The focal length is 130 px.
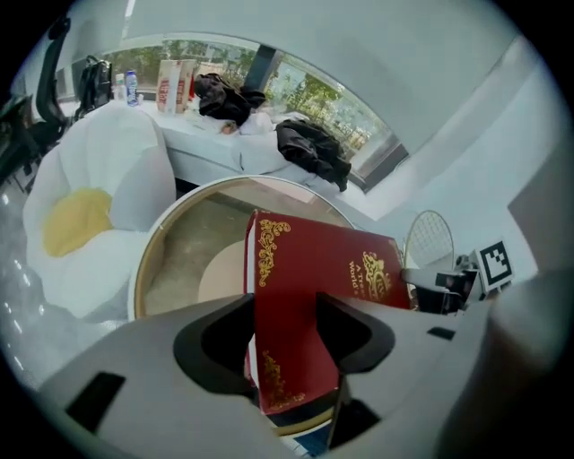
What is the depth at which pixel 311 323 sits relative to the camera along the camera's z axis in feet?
0.352

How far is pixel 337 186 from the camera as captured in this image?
0.633m

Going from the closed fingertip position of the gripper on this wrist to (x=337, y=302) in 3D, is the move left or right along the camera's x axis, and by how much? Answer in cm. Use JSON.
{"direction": "right", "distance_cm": 3.0}

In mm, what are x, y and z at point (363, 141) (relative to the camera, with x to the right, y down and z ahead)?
(586, -668, 840)

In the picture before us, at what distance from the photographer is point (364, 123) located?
733 millimetres

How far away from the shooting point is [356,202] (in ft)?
2.397

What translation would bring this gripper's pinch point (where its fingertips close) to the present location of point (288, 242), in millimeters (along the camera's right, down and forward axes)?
(-6, -41, 13)

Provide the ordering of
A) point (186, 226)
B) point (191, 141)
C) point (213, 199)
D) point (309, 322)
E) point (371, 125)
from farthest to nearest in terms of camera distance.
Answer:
1. point (371, 125)
2. point (191, 141)
3. point (213, 199)
4. point (186, 226)
5. point (309, 322)

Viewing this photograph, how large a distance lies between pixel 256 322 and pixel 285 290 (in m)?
0.036

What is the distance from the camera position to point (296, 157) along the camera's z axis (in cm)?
46.4

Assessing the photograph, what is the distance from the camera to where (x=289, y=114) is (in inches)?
26.66

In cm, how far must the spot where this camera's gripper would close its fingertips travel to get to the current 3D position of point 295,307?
1.5

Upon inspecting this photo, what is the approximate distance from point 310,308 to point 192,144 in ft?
2.225

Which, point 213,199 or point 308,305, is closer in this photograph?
point 308,305

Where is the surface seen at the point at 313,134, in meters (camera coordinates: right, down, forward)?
(0.121, -0.428, 0.530)

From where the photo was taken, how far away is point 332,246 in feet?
0.446

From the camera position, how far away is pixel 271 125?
49.4cm

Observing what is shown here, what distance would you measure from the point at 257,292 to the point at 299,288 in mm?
36

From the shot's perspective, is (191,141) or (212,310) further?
(191,141)

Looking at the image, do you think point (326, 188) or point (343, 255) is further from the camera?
point (326, 188)

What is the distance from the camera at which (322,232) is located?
0.137 metres

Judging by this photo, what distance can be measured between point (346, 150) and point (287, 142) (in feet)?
2.453

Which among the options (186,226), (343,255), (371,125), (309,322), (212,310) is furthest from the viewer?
(371,125)

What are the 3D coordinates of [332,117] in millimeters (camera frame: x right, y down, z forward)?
(307, -745, 730)

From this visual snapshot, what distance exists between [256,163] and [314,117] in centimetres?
67.0

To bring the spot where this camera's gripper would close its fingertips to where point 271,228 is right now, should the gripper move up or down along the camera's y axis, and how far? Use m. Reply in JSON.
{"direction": "up", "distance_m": 0.054}

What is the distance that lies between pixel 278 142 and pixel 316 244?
1.575ft
